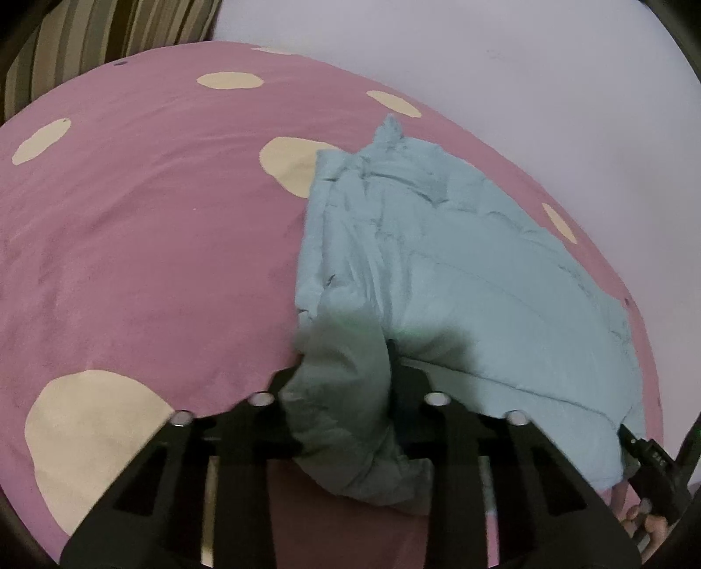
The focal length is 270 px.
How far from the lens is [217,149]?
18.4 centimetres

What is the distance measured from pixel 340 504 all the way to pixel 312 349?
2.89 inches

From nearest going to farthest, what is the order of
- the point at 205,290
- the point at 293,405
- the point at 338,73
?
the point at 293,405, the point at 205,290, the point at 338,73

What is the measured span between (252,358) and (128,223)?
0.114 meters

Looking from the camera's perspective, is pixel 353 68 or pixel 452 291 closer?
pixel 452 291

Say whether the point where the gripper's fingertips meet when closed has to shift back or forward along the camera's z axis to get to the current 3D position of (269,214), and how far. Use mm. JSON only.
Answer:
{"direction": "forward", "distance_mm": 34}

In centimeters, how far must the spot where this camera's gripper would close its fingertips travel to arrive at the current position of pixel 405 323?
3.3

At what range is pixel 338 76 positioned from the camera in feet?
1.432

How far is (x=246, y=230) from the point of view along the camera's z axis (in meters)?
0.151

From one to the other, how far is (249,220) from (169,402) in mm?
113

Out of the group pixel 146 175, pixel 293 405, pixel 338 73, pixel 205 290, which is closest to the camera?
pixel 293 405

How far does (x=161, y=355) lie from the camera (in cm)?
9.5

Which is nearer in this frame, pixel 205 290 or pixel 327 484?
pixel 327 484

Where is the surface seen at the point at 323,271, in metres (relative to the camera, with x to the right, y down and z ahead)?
(-0.013, -0.005, 0.137)

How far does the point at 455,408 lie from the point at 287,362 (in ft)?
0.252

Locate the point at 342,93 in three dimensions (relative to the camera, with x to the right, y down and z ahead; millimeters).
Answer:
(-11, -309, 363)

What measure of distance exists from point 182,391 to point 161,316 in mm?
37

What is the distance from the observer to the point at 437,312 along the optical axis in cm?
14.3

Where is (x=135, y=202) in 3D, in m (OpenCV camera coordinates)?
(-0.140, -0.052, 0.128)

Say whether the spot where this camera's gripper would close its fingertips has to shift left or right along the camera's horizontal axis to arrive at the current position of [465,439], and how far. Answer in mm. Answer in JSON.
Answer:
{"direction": "right", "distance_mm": 31}

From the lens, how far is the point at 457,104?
1.588 ft

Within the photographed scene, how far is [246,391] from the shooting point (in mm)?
103

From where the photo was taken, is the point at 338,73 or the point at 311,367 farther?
the point at 338,73

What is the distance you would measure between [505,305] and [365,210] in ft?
0.397

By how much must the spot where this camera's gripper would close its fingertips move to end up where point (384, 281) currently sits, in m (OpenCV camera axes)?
(0.020, -0.035, 0.015)

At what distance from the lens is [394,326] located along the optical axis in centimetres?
13.4

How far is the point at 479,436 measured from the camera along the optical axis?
0.059 meters
